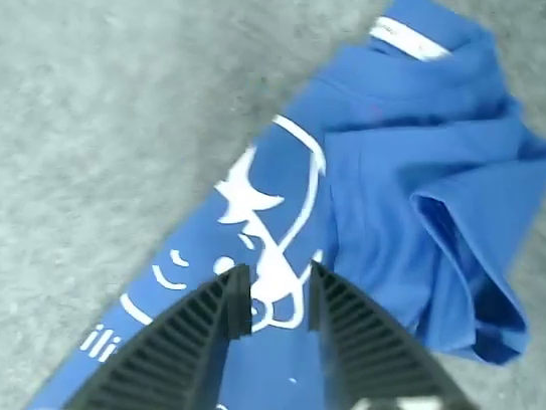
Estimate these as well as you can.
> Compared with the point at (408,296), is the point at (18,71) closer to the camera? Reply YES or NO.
NO.
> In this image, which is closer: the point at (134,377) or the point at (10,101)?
The point at (134,377).
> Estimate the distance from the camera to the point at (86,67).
11.2 inches.
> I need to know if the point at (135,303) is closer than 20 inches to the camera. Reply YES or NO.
YES.
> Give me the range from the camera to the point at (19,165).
11.2 inches.
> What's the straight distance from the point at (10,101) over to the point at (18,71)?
0.8 inches.
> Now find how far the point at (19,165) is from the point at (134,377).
9.6 inches.
